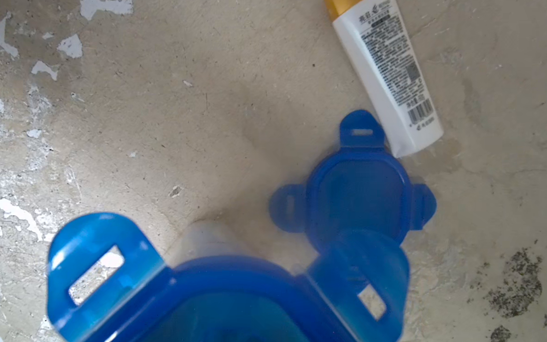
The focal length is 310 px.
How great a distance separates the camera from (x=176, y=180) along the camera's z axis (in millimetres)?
214

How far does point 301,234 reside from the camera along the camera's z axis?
24.2 cm

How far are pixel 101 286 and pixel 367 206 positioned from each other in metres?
0.21

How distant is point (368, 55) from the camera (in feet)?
0.74

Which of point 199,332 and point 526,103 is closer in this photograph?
point 199,332

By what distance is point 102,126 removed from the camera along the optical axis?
199mm

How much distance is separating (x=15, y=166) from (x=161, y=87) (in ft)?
0.36

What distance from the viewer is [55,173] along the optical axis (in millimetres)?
191

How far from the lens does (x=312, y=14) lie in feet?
0.79

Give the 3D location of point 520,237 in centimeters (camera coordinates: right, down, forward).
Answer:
(20.2, 5.4, 29.6)

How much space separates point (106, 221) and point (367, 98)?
0.716ft

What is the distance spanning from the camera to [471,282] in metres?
0.28

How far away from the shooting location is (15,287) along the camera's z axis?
183mm

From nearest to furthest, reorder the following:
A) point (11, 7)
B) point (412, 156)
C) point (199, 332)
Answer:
point (199, 332), point (11, 7), point (412, 156)

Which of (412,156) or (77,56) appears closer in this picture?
(77,56)

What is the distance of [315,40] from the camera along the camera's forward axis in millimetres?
241

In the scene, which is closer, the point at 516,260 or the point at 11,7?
the point at 11,7

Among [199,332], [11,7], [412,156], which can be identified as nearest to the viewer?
[199,332]

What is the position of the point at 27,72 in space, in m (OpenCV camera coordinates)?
(-0.161, -0.060, 0.186)

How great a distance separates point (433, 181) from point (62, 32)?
288 millimetres

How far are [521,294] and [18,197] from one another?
1.334 ft

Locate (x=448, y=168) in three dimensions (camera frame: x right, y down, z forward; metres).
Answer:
(0.133, 0.000, 0.275)

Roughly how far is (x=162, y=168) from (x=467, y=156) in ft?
0.78
